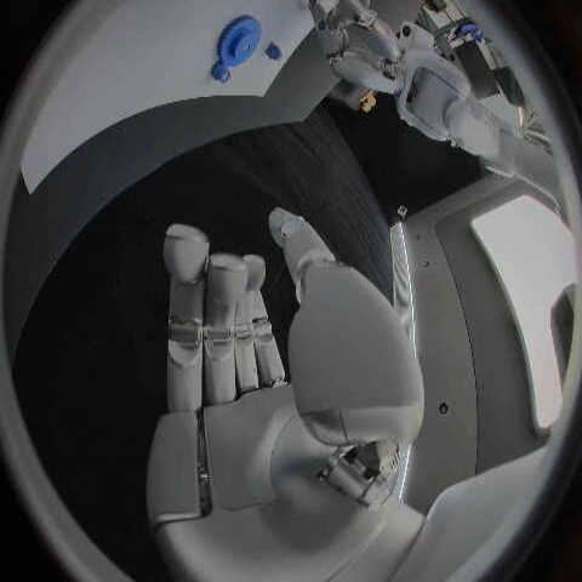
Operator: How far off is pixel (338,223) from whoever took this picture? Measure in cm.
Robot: About 123 centimetres from the camera.
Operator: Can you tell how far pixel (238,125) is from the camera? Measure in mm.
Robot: Looks like 287 millimetres.
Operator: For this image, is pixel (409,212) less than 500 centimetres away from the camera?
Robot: Yes.
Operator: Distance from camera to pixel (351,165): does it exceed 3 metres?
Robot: No.
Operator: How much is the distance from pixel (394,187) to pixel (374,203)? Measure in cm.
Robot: It comes to 53 centimetres.
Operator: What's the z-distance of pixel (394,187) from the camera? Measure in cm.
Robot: The camera is 210 centimetres from pixel (394,187).
